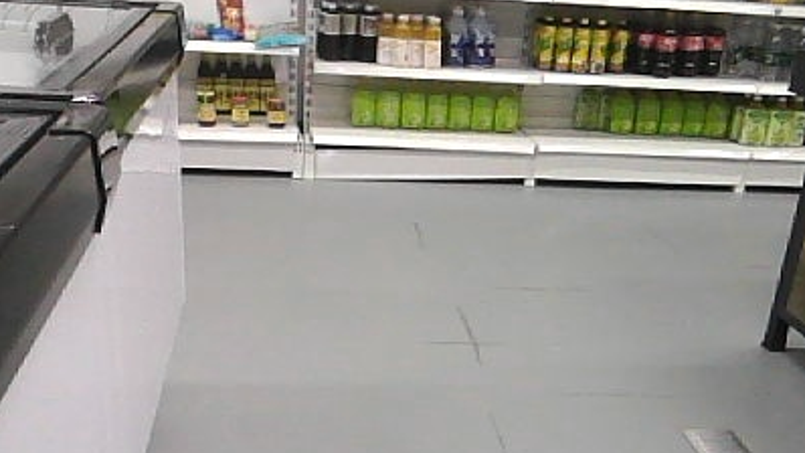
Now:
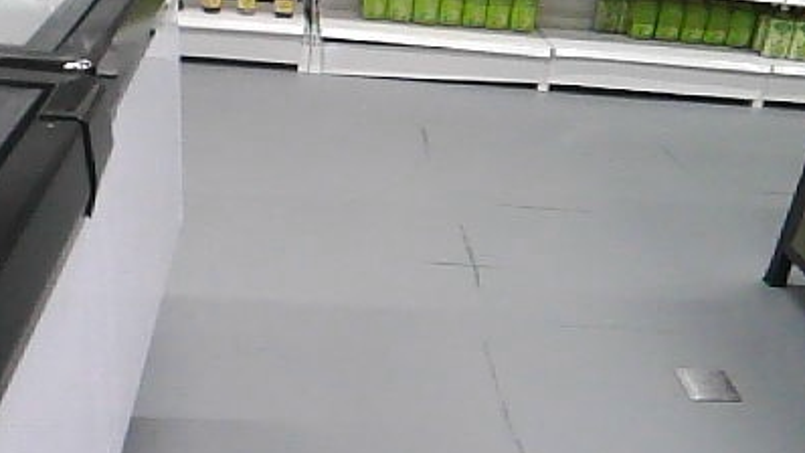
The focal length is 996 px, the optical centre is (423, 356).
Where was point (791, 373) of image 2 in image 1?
[799, 429]
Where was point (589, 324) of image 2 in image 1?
[592, 392]
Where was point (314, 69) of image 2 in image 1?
[308, 175]
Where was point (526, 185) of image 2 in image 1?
[520, 269]
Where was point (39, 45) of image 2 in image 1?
[47, 86]
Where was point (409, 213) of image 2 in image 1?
[407, 298]
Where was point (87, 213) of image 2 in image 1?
[98, 227]
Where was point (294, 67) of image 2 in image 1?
[288, 174]
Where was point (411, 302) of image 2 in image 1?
[414, 379]
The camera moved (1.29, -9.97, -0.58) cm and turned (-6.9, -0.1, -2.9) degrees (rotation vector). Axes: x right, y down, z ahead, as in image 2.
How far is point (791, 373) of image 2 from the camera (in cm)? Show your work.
In image 1: (799, 429)
Lens distortion: small
Without the rotation = (799, 429) rotated by (6.9, 0.1, 2.9) degrees = (799, 328)
Shift in y = 328 - 373 = -45 px
Pixels from centre = 328 - 356 = -28 px
Depth = (focal length · move down - pixels from centre · move ahead) / shift = (996 · (-9.97) - (-28) · (-0.58)) / (-45) = (-9930.12 - 16.24) / (-45) = -9946.36 / (-45) = 221.0 cm
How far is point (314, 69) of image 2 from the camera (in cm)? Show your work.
In image 1: (308, 175)
Lens distortion: small
Without the rotation = (308, 175) rotated by (6.9, 0.1, 2.9) degrees = (319, 42)
Shift in y = 42 - 69 = -27 px
Pixels from centre = 42 - 356 = -314 px
Depth = (focal length · move down - pixels from centre · move ahead) / shift = (996 · (-9.97) - (-314) · (-0.58)) / (-27) = (-9930.12 - 182.12) / (-27) = -10112.24 / (-27) = 374.5 cm
